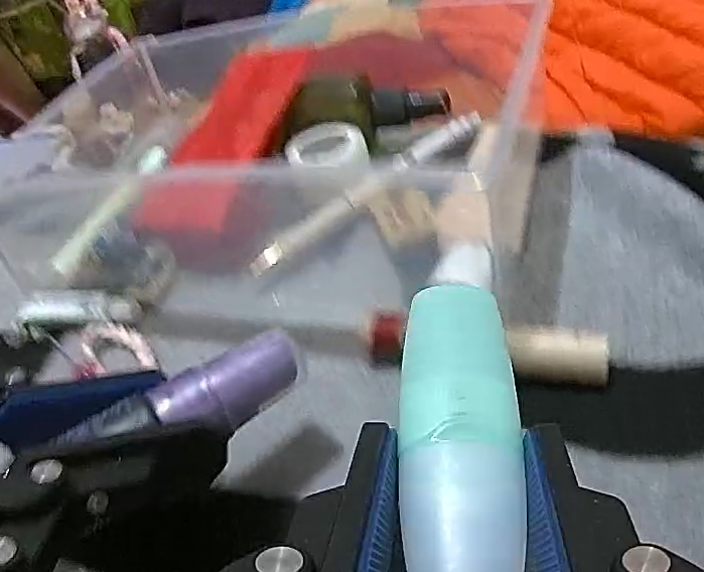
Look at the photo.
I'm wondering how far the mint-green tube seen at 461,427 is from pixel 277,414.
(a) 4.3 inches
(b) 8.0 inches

(a)

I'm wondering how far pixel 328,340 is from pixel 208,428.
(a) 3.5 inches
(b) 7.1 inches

(a)

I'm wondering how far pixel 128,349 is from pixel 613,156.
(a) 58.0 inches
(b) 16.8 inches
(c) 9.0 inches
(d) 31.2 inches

(c)

